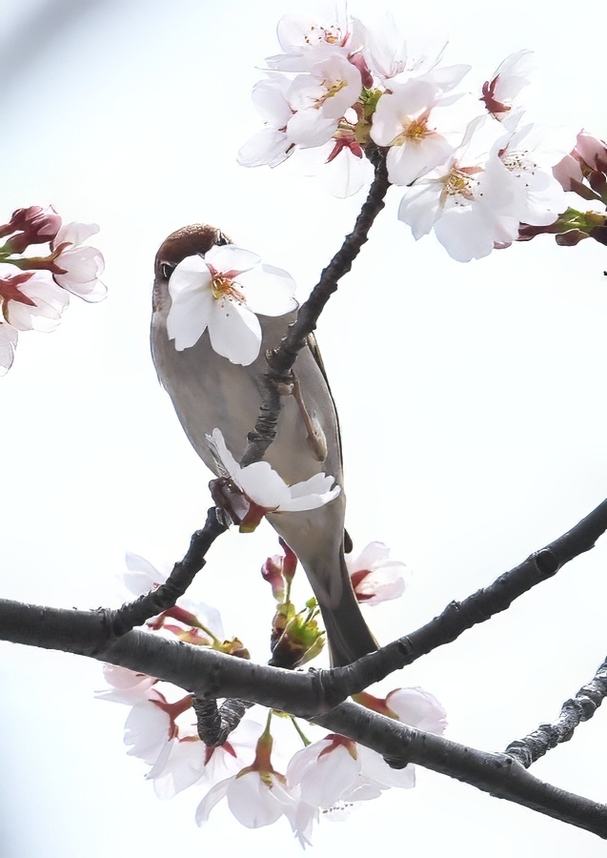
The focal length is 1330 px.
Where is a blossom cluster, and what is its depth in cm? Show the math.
Position in the image: (410, 130)
Opposite edges: (267, 61), (564, 201)
Size in the image = √((564 − 267)² + (201 − 61)²) = 328 px
Physical size ≈ 8.9 cm
Distance from the camera = focal length × physical size ÷ size in the image = 1330 × 8.9 ÷ 328 = 36.1 cm
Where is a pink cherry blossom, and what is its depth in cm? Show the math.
Position in the image: (226, 301)
Opposite edges: (168, 316), (294, 284)
Size in the image = √((294 − 168)² + (316 − 284)²) = 130 px
Physical size ≈ 3.6 cm
Distance from the camera = focal length × physical size ÷ size in the image = 1330 × 3.6 ÷ 130 = 36.8 cm
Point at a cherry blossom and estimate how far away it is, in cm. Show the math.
Position in the image: (465, 197)
Opposite edges: (446, 249), (495, 123)
Size in the image = √((495 − 446)² + (249 − 123)²) = 135 px
Physical size ≈ 3.7 cm
Distance from the camera = focal length × physical size ÷ size in the image = 1330 × 3.7 ÷ 135 = 36.5 cm
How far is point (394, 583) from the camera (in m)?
0.52
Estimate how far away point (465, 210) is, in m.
0.36
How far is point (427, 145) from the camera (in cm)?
35.2
